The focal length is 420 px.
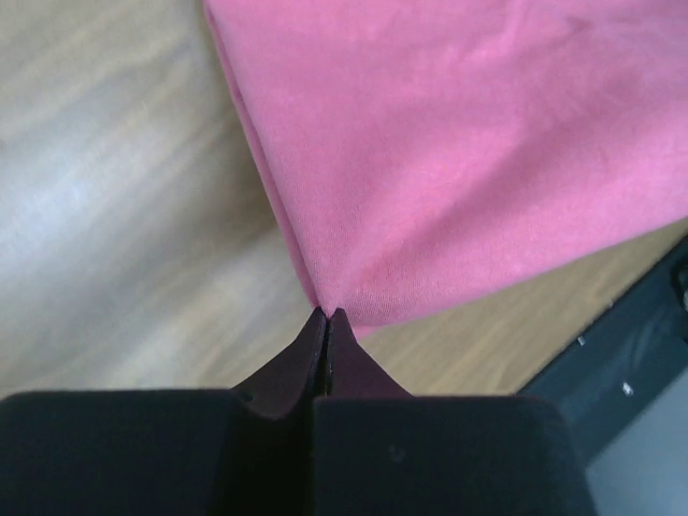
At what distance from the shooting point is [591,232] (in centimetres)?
20.2

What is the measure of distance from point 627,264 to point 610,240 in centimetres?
14.8

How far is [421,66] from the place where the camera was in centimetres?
21.7

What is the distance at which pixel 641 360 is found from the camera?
0.363m

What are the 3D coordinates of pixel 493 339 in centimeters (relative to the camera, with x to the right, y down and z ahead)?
(10.6, 5.5, 30.3)

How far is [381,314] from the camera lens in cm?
15.5

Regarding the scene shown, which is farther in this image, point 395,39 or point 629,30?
point 629,30

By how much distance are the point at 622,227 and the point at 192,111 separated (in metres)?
0.219

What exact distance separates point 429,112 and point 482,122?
1.15 inches

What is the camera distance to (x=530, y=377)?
1.074 feet

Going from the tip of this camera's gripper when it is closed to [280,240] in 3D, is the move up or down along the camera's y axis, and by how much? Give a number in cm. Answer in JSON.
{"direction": "up", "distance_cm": 3.1}

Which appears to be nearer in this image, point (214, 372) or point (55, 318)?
point (55, 318)

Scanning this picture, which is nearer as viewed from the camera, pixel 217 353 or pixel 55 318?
pixel 55 318

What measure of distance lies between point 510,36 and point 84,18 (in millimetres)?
209

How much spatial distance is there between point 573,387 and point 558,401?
1.7 cm

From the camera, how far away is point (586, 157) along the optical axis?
20.8cm

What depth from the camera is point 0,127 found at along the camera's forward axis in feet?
0.587

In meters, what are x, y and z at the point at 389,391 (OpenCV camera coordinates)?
(0.008, 0.024, 0.079)

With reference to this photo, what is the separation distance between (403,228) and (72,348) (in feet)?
0.581

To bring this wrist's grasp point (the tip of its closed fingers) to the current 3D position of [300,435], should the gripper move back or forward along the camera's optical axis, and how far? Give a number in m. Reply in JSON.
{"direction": "back", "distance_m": 0.102}

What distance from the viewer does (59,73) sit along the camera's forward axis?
0.180m

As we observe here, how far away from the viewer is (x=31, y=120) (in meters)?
0.182

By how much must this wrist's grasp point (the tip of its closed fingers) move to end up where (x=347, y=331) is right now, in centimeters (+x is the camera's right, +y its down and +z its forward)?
(0.7, 0.0, -3.3)

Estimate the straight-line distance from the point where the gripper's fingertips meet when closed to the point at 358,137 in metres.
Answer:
0.094

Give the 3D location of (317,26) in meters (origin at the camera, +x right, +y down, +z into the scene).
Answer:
(-0.014, -0.113, 0.199)
